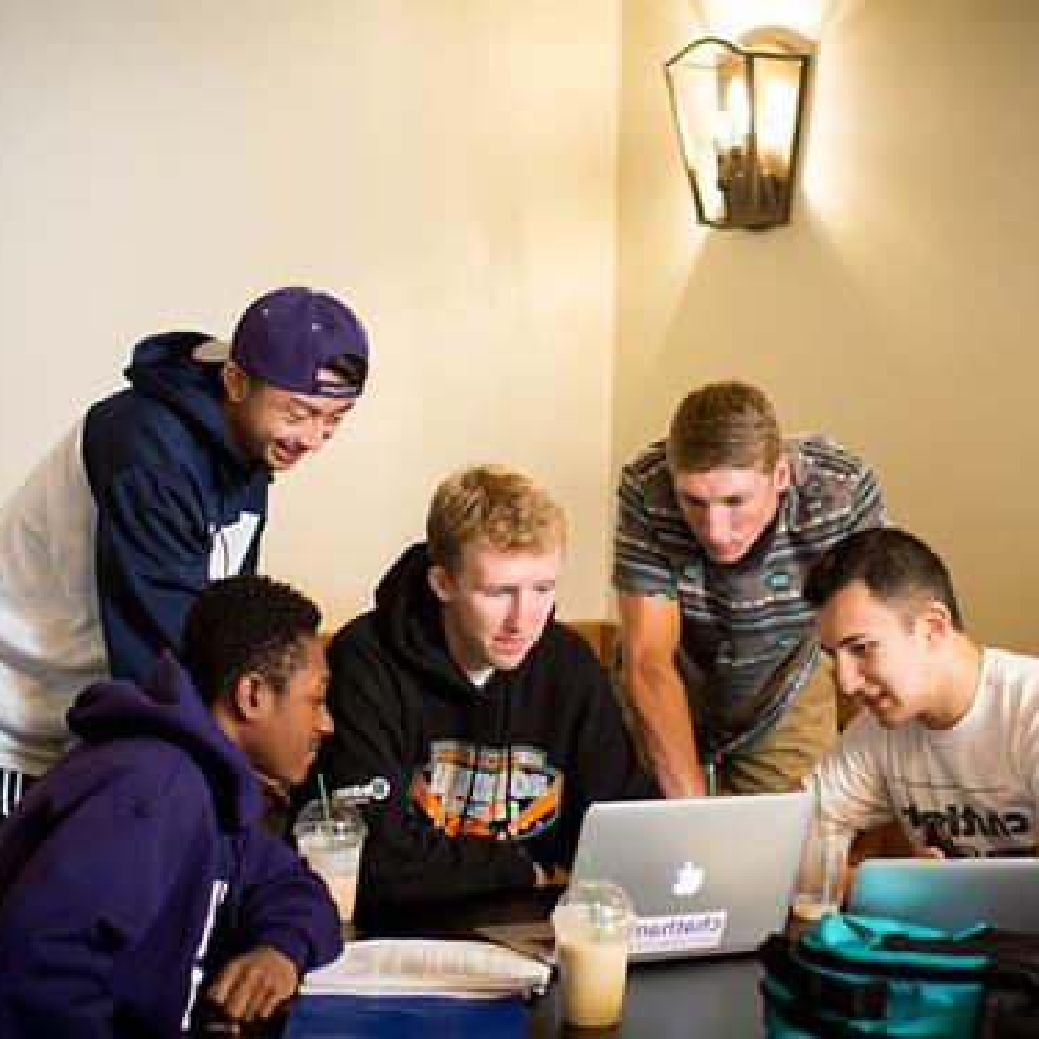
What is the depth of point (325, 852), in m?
2.197
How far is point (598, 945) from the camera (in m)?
1.808
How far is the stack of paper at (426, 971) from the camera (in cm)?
192.7
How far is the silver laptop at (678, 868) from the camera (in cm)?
198.7
